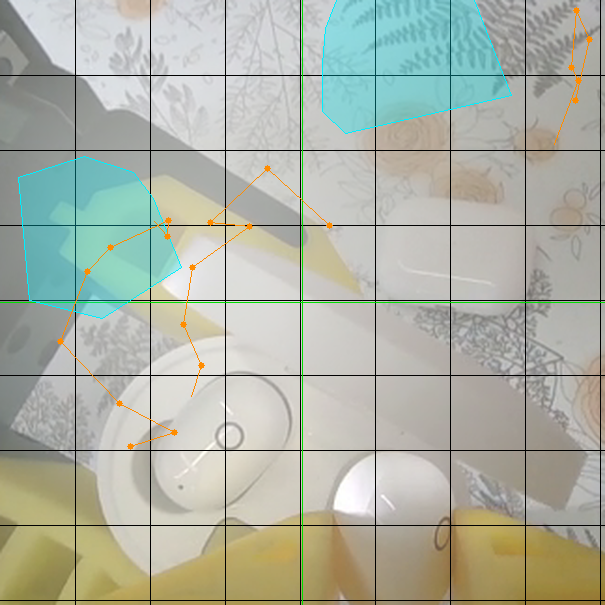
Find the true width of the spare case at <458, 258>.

Roughly 0.058 m.

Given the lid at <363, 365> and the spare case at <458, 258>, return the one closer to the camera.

The lid.

